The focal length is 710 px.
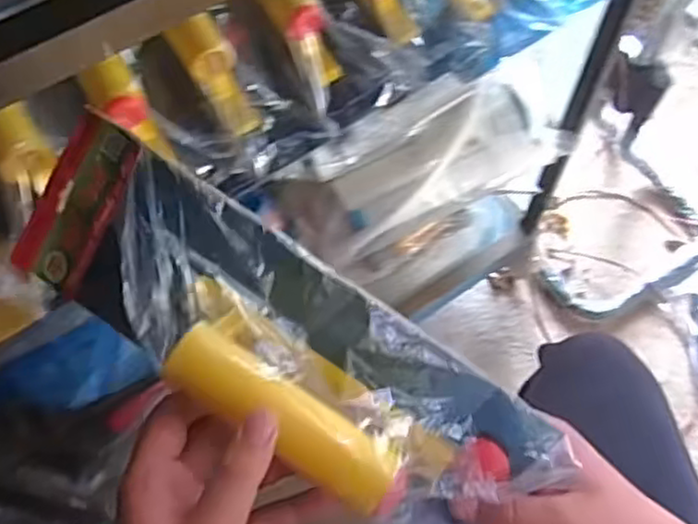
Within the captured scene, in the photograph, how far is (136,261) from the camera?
0.39 metres

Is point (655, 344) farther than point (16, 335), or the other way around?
point (655, 344)

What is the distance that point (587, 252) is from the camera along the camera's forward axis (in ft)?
4.15

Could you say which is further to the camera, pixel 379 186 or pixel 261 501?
pixel 379 186

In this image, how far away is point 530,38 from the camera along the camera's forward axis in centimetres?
62.1

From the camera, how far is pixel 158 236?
0.40 meters

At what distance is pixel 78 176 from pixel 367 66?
267 mm

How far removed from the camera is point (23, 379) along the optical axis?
0.66 m

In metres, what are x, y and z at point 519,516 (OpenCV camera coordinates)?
(0.092, 0.137, 0.380)

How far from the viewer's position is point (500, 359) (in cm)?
121.5

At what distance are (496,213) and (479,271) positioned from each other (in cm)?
9.5

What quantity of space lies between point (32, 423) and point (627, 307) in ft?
3.01

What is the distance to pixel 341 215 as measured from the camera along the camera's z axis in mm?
788

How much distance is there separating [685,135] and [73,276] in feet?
4.07

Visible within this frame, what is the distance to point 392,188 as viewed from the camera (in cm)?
76.5

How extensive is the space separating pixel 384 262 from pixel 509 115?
317 millimetres

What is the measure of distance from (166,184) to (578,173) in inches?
41.14

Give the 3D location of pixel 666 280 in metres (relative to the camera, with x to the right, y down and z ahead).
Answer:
(0.555, 0.032, 1.212)

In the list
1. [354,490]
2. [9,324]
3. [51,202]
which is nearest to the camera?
[354,490]

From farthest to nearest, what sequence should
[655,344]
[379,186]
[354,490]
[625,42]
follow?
[655,344] > [625,42] > [379,186] > [354,490]

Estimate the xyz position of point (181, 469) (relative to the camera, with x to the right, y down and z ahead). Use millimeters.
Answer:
(-83, 103, 359)

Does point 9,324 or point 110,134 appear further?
point 9,324

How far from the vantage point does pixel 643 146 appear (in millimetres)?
1297
